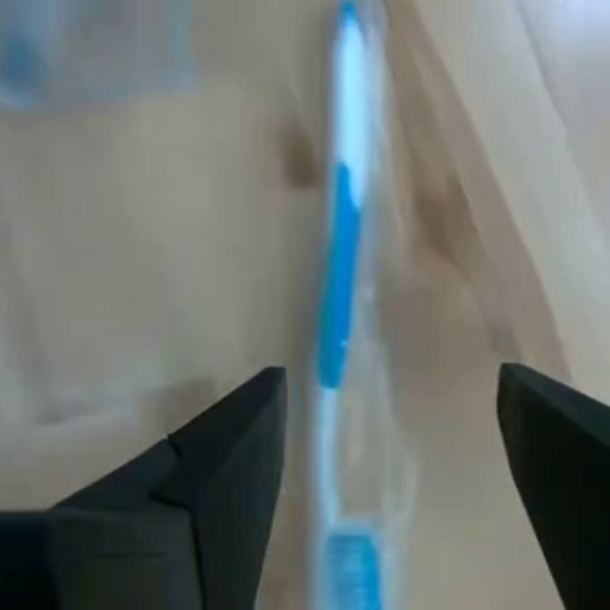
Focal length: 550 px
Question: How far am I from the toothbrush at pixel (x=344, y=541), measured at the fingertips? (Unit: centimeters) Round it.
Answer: 6

